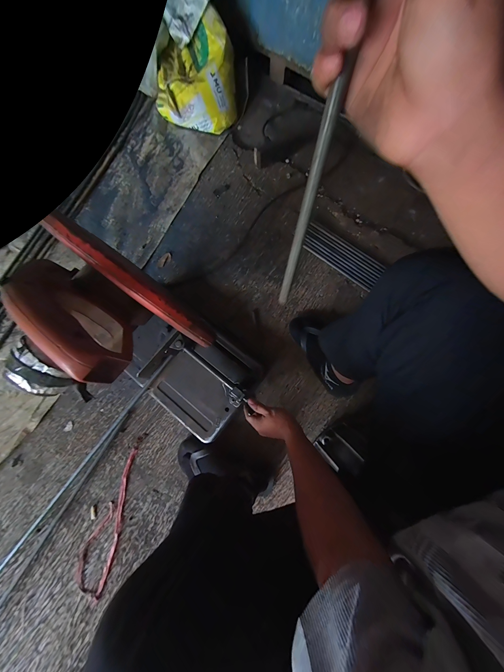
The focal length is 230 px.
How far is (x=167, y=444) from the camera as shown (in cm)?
69.5

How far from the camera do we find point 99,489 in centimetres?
68.1

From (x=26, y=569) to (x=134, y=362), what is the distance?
2.009 feet

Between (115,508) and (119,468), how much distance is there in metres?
0.10

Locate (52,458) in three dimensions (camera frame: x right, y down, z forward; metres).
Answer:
(-0.585, 0.360, 0.711)

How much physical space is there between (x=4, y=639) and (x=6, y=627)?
2.5 centimetres

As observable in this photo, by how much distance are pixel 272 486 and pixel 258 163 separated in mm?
1077

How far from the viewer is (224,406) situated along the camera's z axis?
2.116ft

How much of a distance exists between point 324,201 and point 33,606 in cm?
145.4

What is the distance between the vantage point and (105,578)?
25.12 inches

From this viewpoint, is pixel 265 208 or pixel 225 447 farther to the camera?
pixel 265 208

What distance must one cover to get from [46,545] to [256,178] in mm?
1307

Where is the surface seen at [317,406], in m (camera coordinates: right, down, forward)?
(0.194, 0.207, 0.687)

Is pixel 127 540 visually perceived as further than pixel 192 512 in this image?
Yes

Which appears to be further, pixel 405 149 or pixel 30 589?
pixel 30 589

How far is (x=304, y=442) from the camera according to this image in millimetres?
441

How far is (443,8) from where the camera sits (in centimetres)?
9.8

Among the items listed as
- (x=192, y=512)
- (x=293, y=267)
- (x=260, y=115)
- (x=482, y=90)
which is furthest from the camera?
(x=260, y=115)

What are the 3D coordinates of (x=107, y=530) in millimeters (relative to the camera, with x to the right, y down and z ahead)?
(-394, 533, 663)

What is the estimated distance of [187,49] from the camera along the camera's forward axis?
2.755 ft

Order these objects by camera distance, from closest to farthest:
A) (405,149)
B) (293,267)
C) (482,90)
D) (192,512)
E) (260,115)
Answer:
(482,90) → (405,149) → (293,267) → (192,512) → (260,115)

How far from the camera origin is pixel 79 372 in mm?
218

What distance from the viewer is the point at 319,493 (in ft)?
1.10
